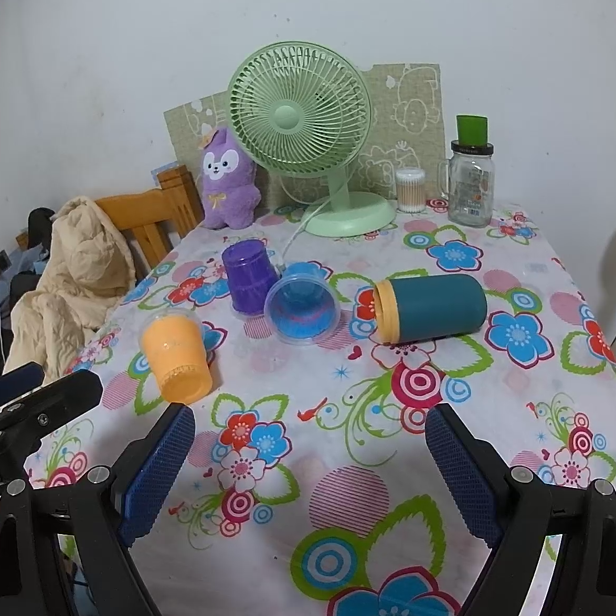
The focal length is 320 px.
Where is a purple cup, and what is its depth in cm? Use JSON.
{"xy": [252, 274], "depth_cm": 36.3}
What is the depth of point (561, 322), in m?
0.29
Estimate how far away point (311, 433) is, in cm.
26.3
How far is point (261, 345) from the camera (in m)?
0.36
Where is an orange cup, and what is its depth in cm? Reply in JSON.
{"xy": [173, 338], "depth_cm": 29.8}
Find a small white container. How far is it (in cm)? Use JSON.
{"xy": [409, 179], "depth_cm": 52.0}
